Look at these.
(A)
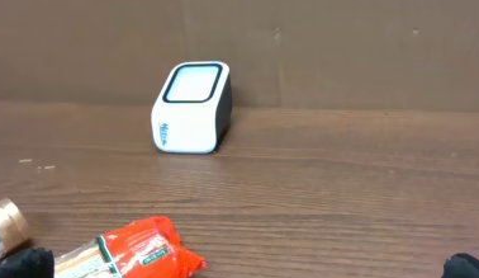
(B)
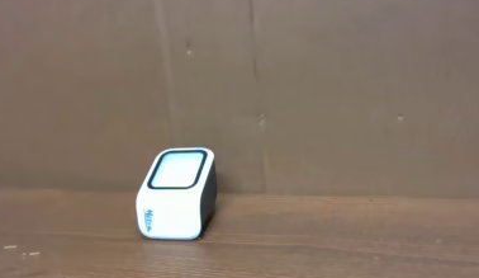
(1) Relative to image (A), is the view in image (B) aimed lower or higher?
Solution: higher
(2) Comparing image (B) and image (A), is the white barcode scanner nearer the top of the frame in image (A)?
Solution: yes
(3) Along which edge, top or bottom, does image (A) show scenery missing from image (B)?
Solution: bottom
